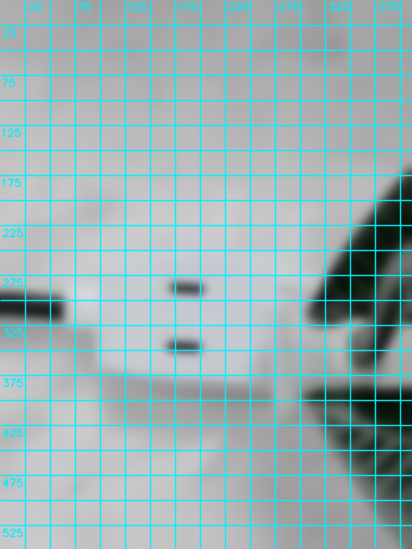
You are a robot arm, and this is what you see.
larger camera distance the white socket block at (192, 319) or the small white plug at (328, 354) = the white socket block
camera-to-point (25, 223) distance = 178 mm
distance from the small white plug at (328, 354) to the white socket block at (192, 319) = 52 mm
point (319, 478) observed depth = 174 mm
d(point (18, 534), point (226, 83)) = 111 mm
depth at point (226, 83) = 180 mm
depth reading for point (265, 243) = 180 mm
